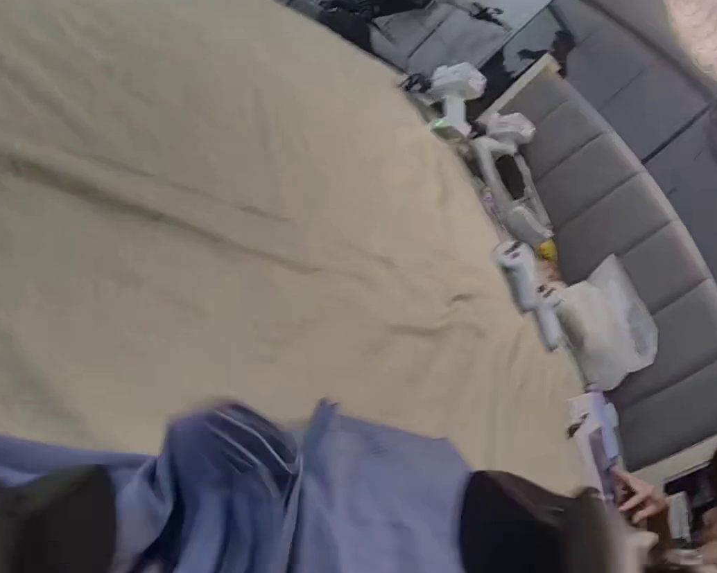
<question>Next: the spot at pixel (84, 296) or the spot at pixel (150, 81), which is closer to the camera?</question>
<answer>The spot at pixel (84, 296) is in front.</answer>
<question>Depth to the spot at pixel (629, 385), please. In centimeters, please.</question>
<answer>Close to 75.7 cm.</answer>
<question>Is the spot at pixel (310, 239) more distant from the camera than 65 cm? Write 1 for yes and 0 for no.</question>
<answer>0</answer>
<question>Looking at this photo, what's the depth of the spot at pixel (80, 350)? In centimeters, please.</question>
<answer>It's 15.3 cm away.</answer>
